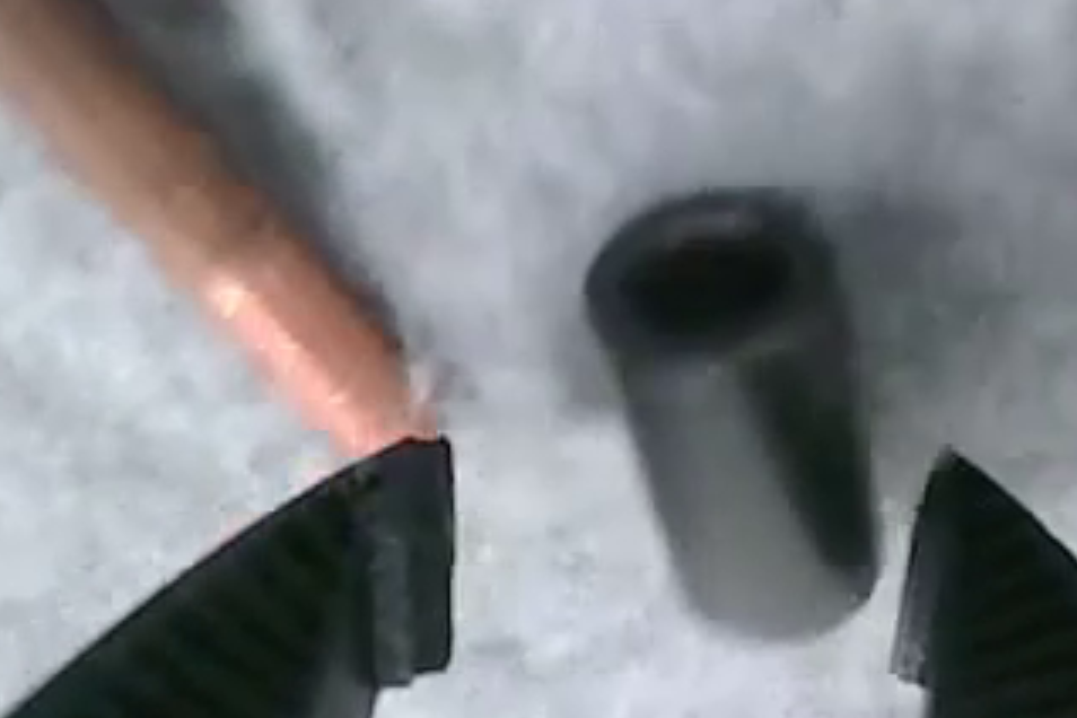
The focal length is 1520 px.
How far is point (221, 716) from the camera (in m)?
0.096
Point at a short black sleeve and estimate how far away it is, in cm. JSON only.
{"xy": [733, 394], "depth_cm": 10.3}
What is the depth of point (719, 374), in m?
0.102
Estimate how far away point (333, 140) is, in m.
0.116
